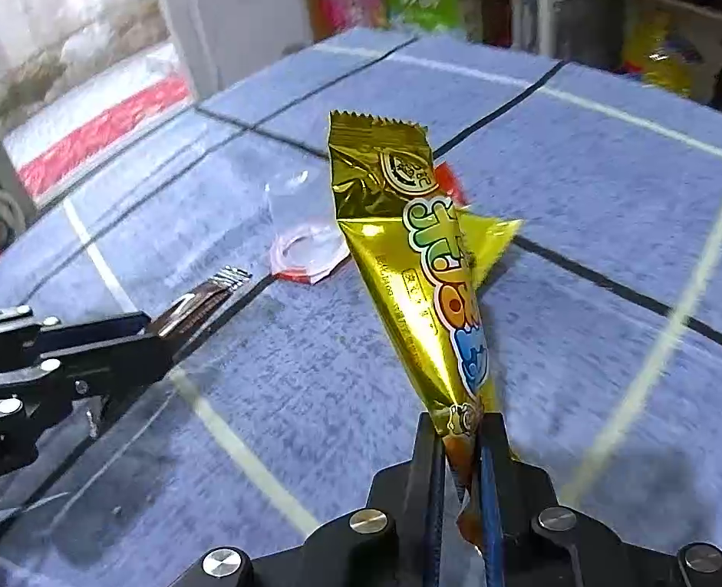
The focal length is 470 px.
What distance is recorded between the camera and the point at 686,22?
0.71 m

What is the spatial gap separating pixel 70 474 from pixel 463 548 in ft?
0.58

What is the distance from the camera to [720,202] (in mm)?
203

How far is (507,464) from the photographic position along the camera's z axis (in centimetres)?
9.1

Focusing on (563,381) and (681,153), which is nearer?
(563,381)

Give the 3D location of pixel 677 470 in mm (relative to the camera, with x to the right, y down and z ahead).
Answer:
(105, 61, 125)

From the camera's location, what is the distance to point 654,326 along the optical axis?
0.17 m

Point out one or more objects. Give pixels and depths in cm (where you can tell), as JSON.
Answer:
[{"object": "clear cup", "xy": [290, 196]}, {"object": "tabletop", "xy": [689, 226], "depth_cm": 19.7}, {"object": "gold wrapper", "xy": [420, 257], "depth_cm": 11.8}, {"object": "brown wrapper", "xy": [206, 299], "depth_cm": 19.4}, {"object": "packet", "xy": [497, 238], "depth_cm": 19.1}, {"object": "lid", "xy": [305, 253], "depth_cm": 23.9}]

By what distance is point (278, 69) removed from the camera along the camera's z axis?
17.94 inches

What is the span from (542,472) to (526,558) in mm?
29

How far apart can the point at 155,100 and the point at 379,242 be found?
7.079 feet

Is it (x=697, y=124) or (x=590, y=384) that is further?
(x=697, y=124)

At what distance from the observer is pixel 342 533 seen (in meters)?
0.07

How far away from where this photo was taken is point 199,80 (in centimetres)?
115.7

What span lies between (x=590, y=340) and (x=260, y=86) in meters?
0.39

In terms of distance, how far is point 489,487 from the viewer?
0.09 meters

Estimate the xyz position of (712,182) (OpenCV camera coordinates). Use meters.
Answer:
(0.201, -0.069, 0.215)

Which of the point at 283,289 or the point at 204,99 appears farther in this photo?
the point at 204,99
